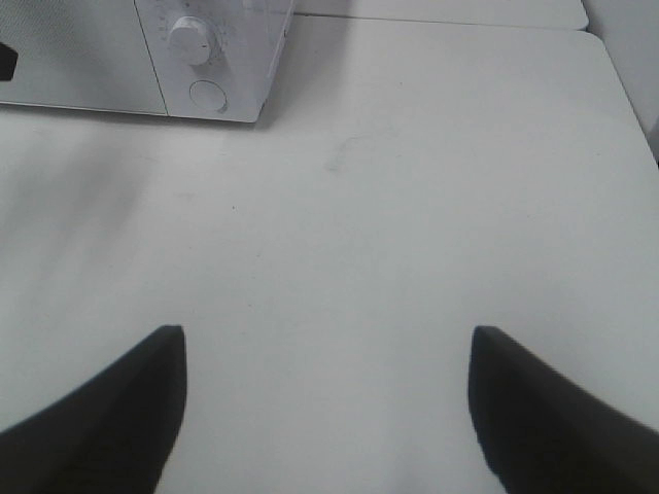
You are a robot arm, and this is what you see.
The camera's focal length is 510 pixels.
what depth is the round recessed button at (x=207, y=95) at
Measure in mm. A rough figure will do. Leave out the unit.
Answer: 499
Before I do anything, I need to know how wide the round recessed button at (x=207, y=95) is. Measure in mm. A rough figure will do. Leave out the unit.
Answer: 35
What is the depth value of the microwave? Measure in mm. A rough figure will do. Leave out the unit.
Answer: 449
